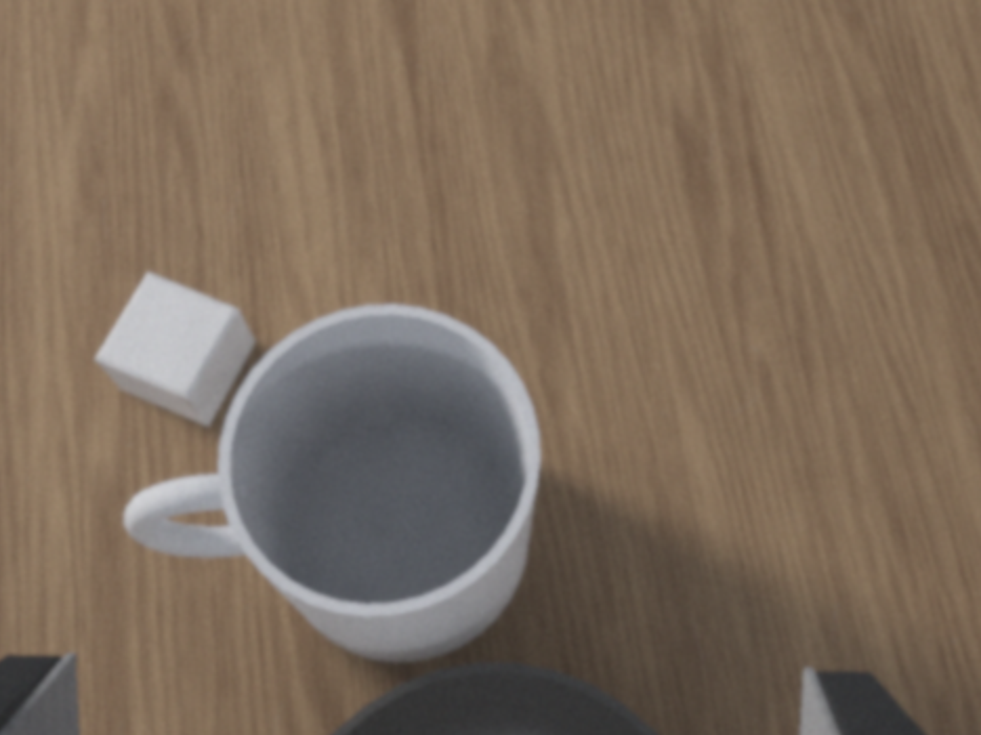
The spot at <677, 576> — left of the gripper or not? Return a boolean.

false

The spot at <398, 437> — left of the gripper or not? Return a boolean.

true

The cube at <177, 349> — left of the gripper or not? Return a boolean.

true

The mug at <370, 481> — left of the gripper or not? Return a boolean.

true

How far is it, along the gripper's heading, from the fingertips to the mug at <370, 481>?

32.8 centimeters

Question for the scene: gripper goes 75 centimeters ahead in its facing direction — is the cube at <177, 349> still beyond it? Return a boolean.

false

